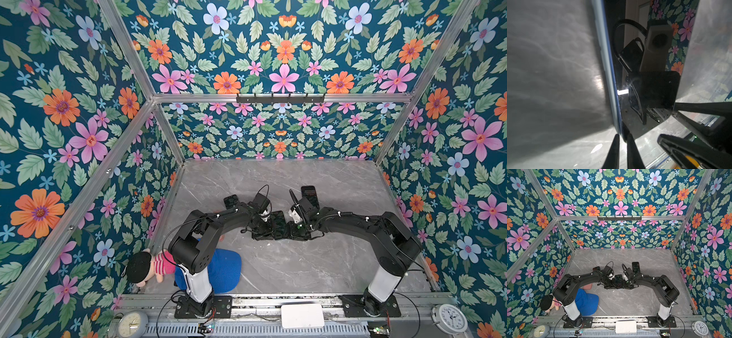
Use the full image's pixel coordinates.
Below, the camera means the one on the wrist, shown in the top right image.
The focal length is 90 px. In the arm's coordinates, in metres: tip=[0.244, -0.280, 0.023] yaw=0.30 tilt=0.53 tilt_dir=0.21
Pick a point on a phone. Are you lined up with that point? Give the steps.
Phone: at (609, 76)
Where the gripper would land: (621, 137)
Error right in the picture ≈ -0.006 m
Error up in the picture ≈ 0.063 m
Picture right, in the arm's axes = (cos(yaw), sin(yaw)) = (cos(0.30), sin(0.30)) = (0.955, 0.296)
Picture up, in the arm's axes = (-sin(yaw), cos(yaw)) = (-0.296, 0.955)
Move = error right × picture right + error up × picture up = -0.006 × (0.955, 0.296) + 0.063 × (-0.296, 0.955) = (-0.024, 0.058) m
Goal = tip + move = (0.244, -0.280) + (-0.024, 0.058) = (0.220, -0.222) m
Distance to move = √((-0.024)² + 0.058²) = 0.063 m
Lined up (within 0.02 m)? 0.063 ≥ 0.02, so no
